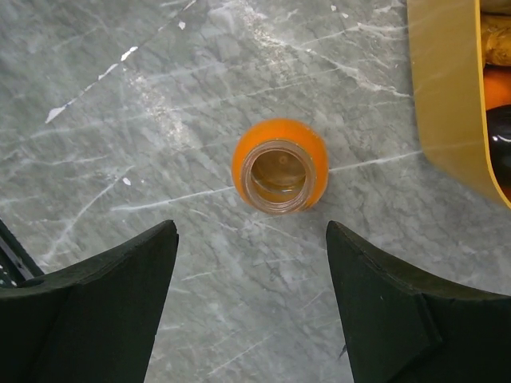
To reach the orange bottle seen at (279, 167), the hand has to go right.
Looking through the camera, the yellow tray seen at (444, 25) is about 16.4 centimeters away.
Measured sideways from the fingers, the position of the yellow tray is 10.1 centimeters right.
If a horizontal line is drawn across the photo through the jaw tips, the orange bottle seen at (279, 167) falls above it.
